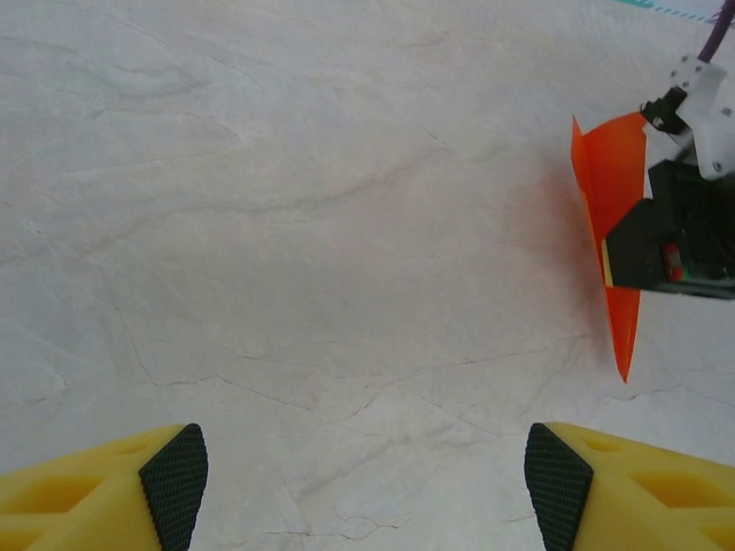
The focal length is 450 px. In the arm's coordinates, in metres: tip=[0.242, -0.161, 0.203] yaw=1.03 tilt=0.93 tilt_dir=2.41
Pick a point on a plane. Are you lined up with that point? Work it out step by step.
Plane: at (614, 189)
Going straight down, the gripper lands at: (283, 477)
Offset right in the picture ≈ 0.229 m
Offset up in the picture ≈ 0.197 m
Picture right, in the arm's axes = (cos(yaw), sin(yaw)) = (cos(1.03), sin(1.03)) = (0.515, 0.857)
Picture up, in the arm's axes = (-sin(yaw), cos(yaw)) = (-0.857, 0.515)
Move = offset right * picture right + offset up * picture up = 0.229 * (0.515, 0.857) + 0.197 * (-0.857, 0.515) = (-0.051, 0.298) m
Goal = tip + move = (0.242, -0.161) + (-0.051, 0.298) = (0.191, 0.137) m
Length of the move = sqrt((-0.051)^2 + 0.298^2) = 0.302 m
Lined up (within 0.02 m)? 0.302 >= 0.02, so no
